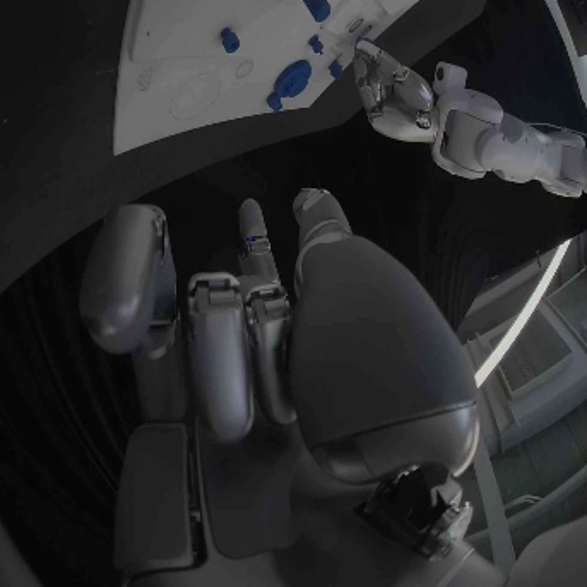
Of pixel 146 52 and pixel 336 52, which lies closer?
pixel 146 52

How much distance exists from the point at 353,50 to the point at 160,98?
0.957 ft

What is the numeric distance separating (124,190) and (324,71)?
347mm

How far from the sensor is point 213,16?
0.364ft

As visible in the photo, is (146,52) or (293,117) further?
(293,117)

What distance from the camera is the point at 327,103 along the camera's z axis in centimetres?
46.2

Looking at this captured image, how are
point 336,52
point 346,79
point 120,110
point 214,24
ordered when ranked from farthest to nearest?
point 346,79 > point 336,52 > point 120,110 > point 214,24

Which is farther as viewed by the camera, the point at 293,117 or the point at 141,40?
the point at 293,117

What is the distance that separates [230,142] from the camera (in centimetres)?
36.2

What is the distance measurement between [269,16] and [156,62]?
0.334ft

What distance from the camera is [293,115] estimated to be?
1.381ft

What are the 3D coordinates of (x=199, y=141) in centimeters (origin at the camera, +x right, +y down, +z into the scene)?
(-14.2, -17.4, 29.2)

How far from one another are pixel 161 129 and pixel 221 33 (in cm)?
12.1

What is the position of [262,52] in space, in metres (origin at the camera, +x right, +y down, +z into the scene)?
(-0.036, -0.192, 0.179)

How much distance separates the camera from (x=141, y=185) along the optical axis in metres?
0.28

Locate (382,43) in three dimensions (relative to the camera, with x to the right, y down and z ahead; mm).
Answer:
(164, -375, 307)

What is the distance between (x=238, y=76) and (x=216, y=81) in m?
0.03

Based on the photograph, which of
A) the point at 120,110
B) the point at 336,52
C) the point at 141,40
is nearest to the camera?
the point at 141,40

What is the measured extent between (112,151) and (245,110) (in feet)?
0.62

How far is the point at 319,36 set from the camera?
215mm

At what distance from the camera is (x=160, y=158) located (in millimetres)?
261

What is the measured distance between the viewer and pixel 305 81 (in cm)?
27.3

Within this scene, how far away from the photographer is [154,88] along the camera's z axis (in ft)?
0.50
